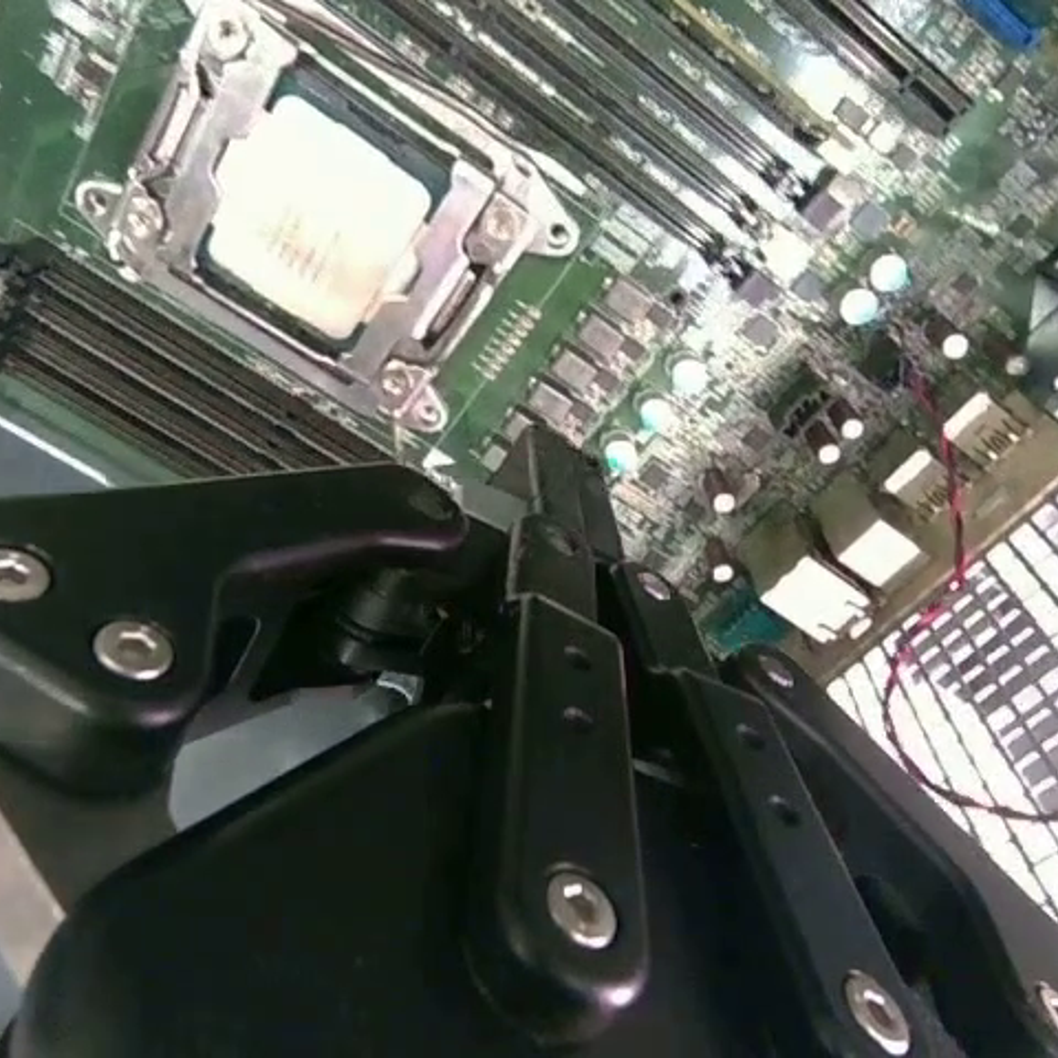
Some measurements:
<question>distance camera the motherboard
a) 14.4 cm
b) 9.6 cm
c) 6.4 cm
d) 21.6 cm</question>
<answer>d) 21.6 cm</answer>
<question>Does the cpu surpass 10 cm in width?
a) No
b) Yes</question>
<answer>a) No</answer>
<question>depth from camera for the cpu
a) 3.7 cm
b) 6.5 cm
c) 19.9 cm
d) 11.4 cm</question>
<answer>c) 19.9 cm</answer>
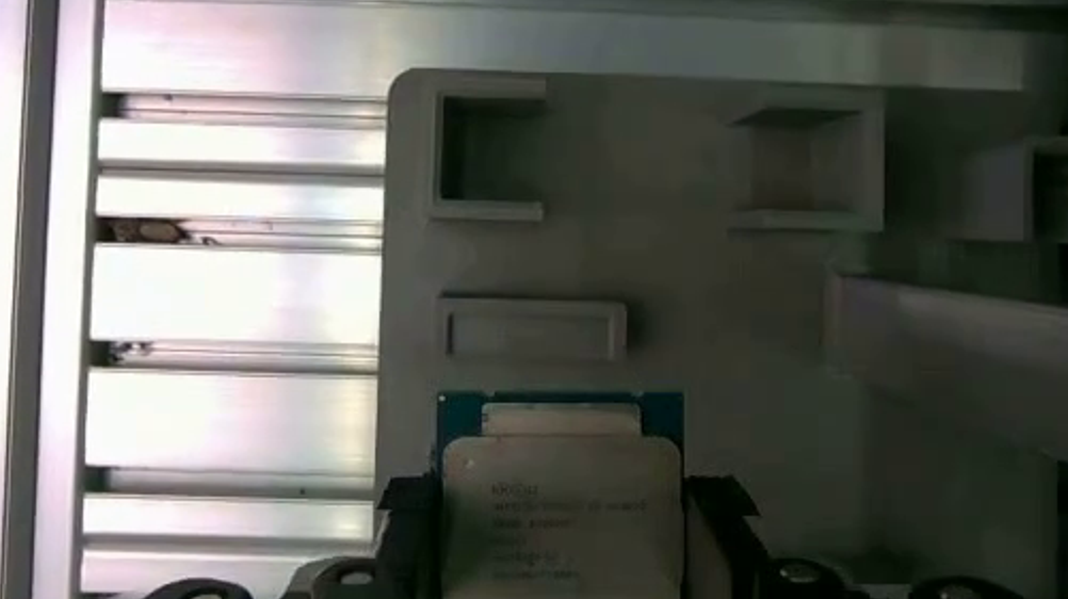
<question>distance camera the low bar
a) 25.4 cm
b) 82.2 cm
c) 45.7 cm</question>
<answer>a) 25.4 cm</answer>
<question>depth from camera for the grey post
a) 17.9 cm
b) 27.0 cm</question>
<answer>a) 17.9 cm</answer>
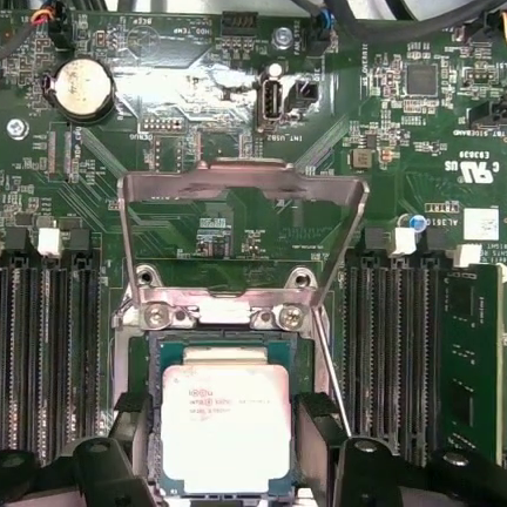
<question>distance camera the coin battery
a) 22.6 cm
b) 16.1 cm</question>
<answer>b) 16.1 cm</answer>
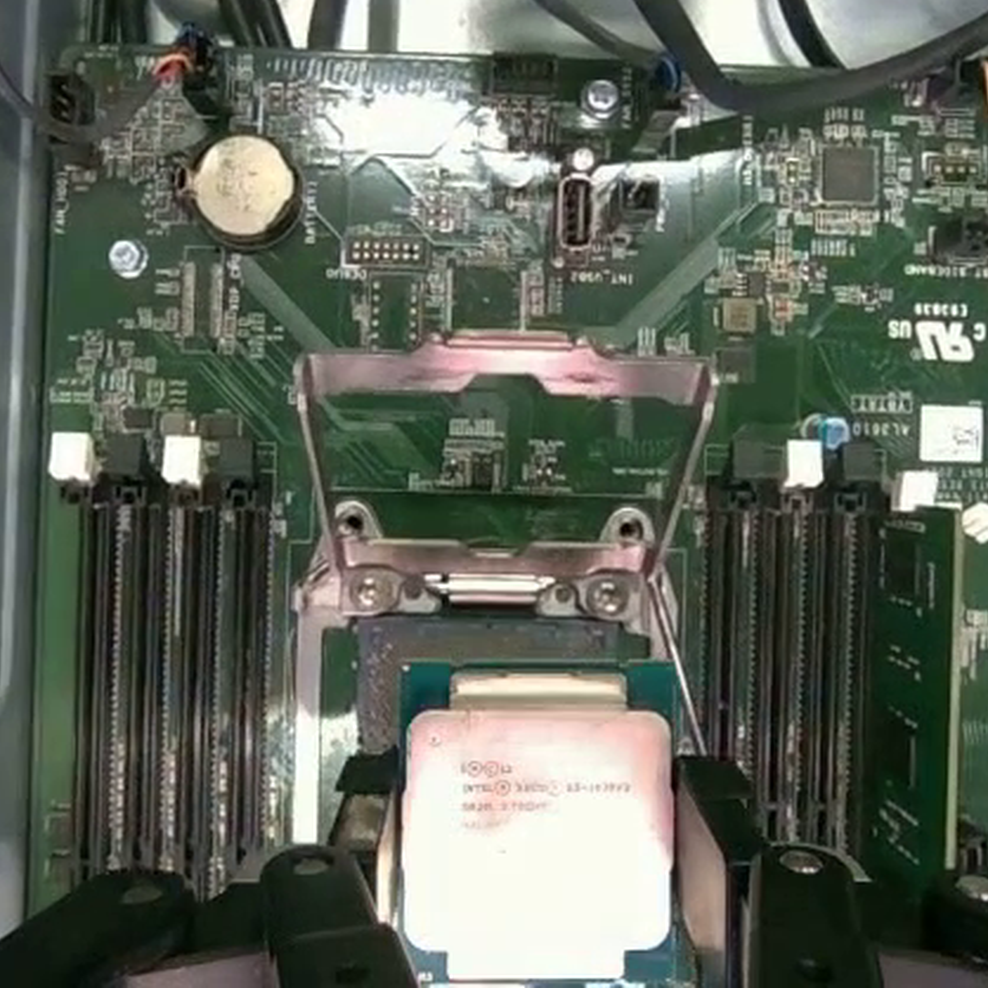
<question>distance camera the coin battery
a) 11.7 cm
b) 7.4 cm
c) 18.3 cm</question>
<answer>c) 18.3 cm</answer>
